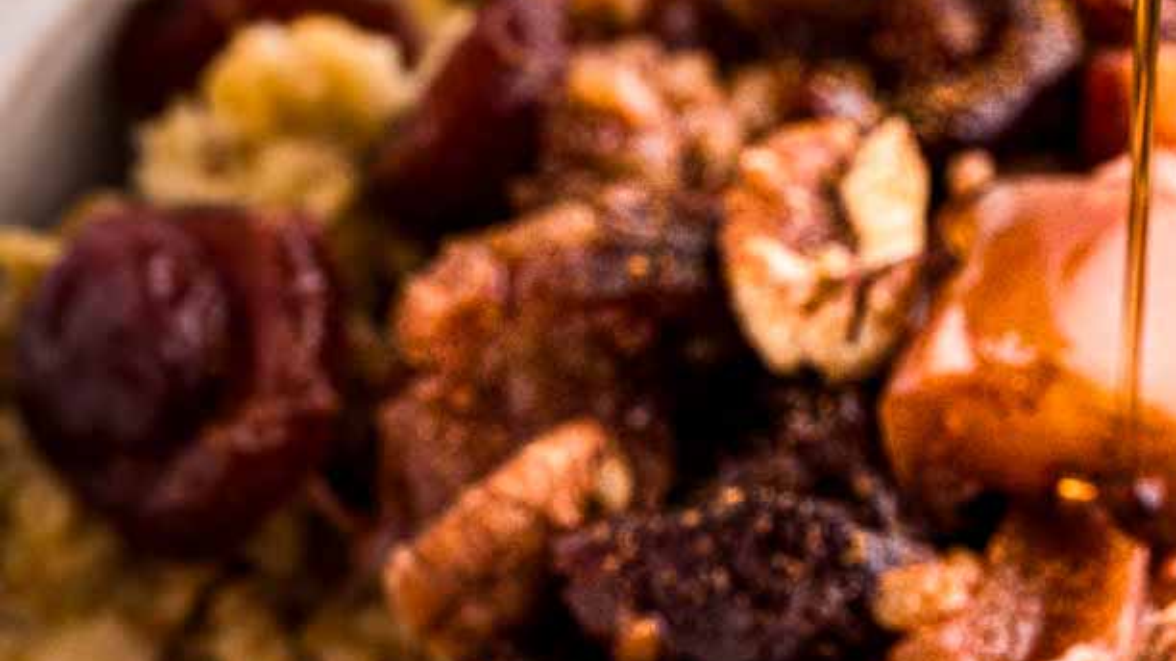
Operator: What's the distance to the dried cranberry at (735, 588) from the camera position?
Robot: 0.340 meters
Operator: Say how far the dried cranberry at (735, 588) is from the surface at (896, 579).
Robot: 0.010 meters
Operator: What is the true 3D distance from the surface at (790, 485) to the surface at (1044, 417)?
Robot: 0.016 meters
Operator: Where along the depth axis is the surface at (1080, 131), counting from the camera?
Robot: 0.371 meters
Operator: Estimate depth: the surface at (1044, 417).
Robot: 0.344 meters
Operator: What's the range from the camera to the surface at (790, 485)?
Robot: 0.346 meters
Operator: What's the depth to the surface at (896, 579)?
Robot: 0.340 meters
